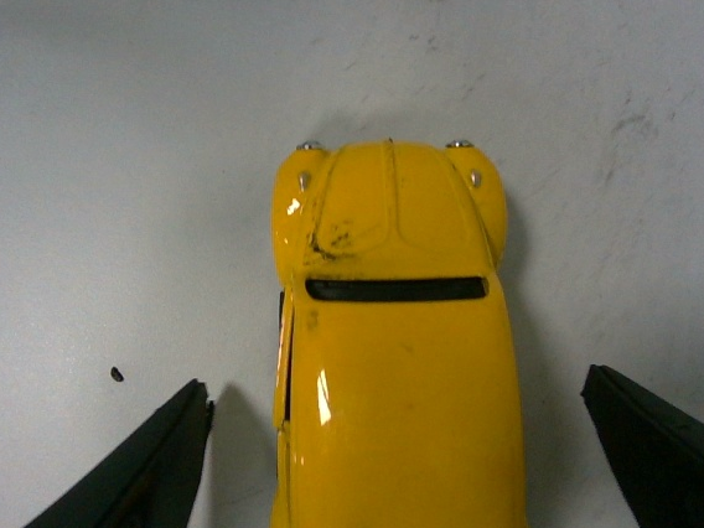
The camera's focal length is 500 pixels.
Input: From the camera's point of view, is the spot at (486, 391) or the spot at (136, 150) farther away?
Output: The spot at (136, 150) is the farther one.
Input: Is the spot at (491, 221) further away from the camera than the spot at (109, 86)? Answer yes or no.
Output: No
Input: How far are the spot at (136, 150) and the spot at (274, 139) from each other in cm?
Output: It's about 3.4 centimeters.
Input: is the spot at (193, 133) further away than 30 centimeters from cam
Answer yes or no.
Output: No
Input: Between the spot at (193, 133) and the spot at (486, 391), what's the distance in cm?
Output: It comes to 9.0 centimeters.
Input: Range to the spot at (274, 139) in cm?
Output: The camera is 12.2 centimeters from the spot at (274, 139).
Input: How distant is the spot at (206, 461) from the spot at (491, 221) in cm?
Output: My estimate is 7.7 centimeters.
